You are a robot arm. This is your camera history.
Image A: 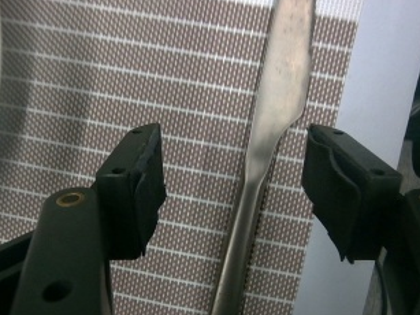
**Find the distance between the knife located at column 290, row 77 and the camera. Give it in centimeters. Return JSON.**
{"answer_cm": 13.0}

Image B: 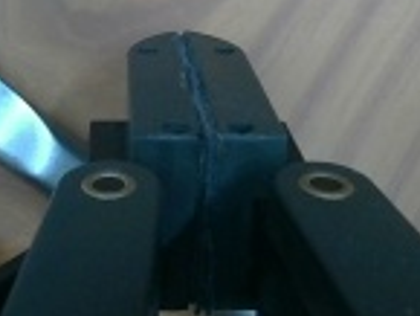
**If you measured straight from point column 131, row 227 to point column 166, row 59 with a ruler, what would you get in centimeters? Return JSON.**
{"answer_cm": 3.6}

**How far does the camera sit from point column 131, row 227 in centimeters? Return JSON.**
{"answer_cm": 6.8}

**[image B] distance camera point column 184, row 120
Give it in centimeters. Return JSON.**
{"answer_cm": 8.2}

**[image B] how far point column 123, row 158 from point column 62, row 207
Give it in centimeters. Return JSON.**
{"answer_cm": 1.6}

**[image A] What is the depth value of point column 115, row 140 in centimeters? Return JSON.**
{"answer_cm": 13.7}

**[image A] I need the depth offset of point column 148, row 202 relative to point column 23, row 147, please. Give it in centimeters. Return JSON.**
{"answer_cm": -5.6}

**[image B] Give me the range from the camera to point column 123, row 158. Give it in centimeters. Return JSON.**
{"answer_cm": 8.4}

